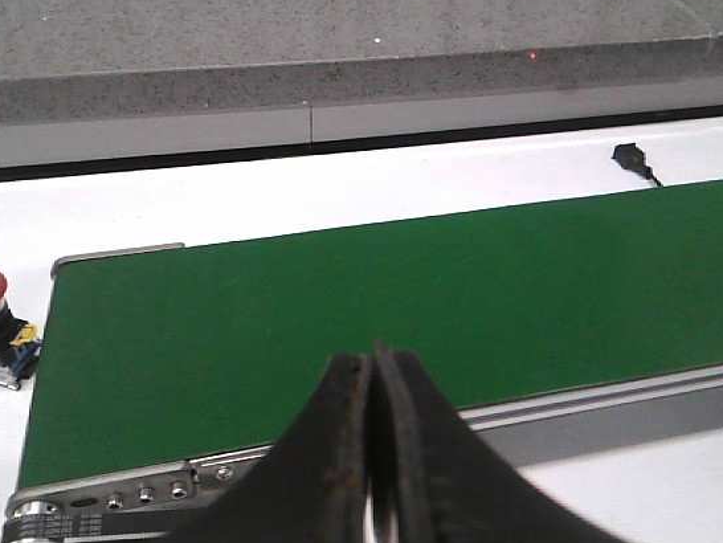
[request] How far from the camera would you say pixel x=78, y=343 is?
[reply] 36.2 centimeters
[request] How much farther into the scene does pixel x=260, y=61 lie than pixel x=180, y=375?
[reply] 18.3 centimeters
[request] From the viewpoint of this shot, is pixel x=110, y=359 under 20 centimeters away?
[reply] No
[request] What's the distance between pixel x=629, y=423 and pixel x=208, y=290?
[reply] 25.8 centimeters
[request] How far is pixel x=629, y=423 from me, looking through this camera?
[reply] 37.9 centimeters
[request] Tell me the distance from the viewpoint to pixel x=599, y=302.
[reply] 38.6 centimeters
